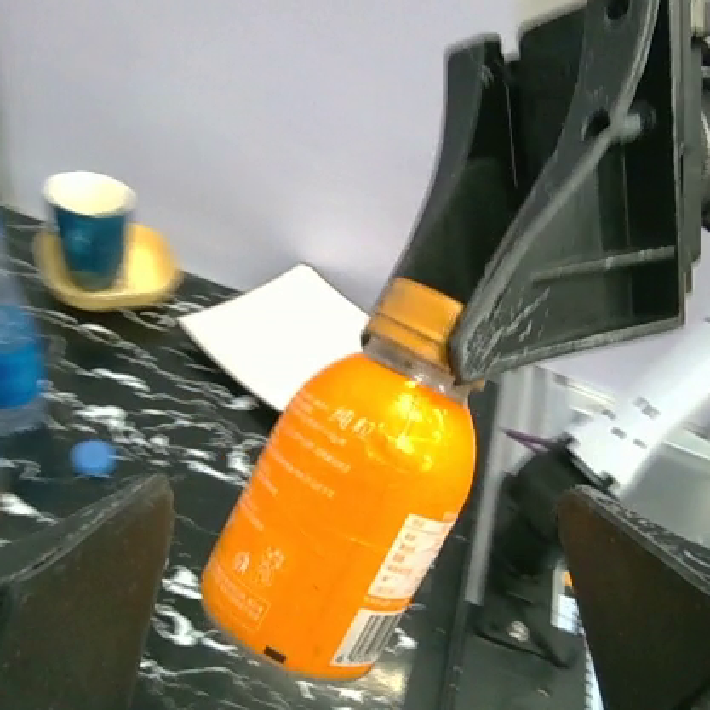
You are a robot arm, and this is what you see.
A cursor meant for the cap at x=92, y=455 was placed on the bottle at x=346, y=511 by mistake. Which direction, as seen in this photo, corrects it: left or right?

left

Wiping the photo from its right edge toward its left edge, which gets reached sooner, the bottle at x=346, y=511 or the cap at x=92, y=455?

the bottle

